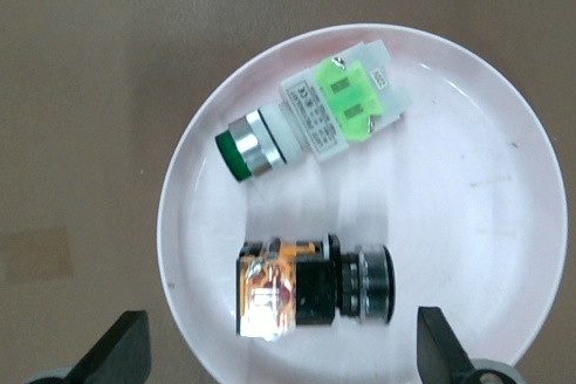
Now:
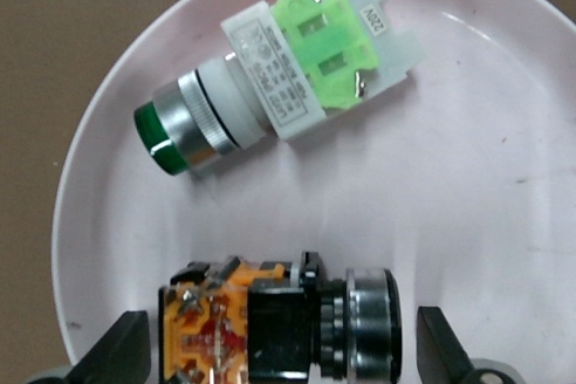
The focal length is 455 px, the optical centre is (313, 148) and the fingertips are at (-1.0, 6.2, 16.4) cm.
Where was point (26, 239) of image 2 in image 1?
[123, 225]
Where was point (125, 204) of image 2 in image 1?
[199, 200]
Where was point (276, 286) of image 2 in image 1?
[314, 258]
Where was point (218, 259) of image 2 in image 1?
[265, 239]
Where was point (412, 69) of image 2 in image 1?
[403, 111]
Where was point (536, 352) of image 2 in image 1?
[480, 301]
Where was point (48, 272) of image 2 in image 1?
[150, 249]
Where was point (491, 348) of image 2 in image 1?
[450, 299]
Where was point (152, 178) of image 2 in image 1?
[219, 182]
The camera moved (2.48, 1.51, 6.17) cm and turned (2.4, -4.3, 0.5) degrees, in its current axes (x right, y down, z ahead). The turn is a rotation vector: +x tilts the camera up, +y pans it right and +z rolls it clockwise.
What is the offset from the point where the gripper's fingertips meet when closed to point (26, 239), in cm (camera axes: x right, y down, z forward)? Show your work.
Match in image 1: (123, 225)
Lens distortion: small
Without the rotation = (123, 225) rotated by (-2.4, 4.3, -0.5) degrees = (161, 244)
Parallax in x = 161 - 26 = 135 px
Pixels from centre = 161 - 313 = -152 px
Depth = (focal length * move right - pixels from centre * move ahead) / parallax = (455 * 2.48 - (-152) * 6.17) / 135 = (1128.4 - (-937.84)) / 135 = 2066.24 / 135 = 15.3 cm
Right of the camera ~ -9.8 cm
Down from the camera ~ 3.1 cm
Offset = (right, down, depth) - fingertips = (-9.8, 3.1, 15.3) - (-1.0, 6.2, 16.4) = (-8.8, -3.1, -1.1) cm
Would closing now pinch that exact spot? no
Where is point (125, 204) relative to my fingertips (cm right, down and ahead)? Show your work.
Match in image 1: (199, 200)
Lens distortion: small
Without the rotation = (199, 200) rotated by (-2.4, 4.3, -0.5) degrees = (235, 219)
Parallax in x = 235 - 125 = 110 px
Pixels from centre = 235 - 313 = -78 px
Depth = (focal length * move right - pixels from centre * move ahead) / parallax = (455 * 2.48 - (-78) * 6.17) / 110 = (1128.4 - (-481.26)) / 110 = 1609.66 / 110 = 14.6 cm
Right of the camera = (x - centre x) * depth / focal length = (125 - 313) * 14.6 / 455 = -6.0 cm
Down from the camera = (y - centre y) * depth / focal length = (204 - 148) * 14.6 / 455 = 1.8 cm
Offset = (right, down, depth) - fingertips = (-6.0, 1.8, 14.6) - (-1.0, 6.2, 16.4) = (-5.0, -4.4, -1.8) cm
Would closing now pinch that exact spot? no
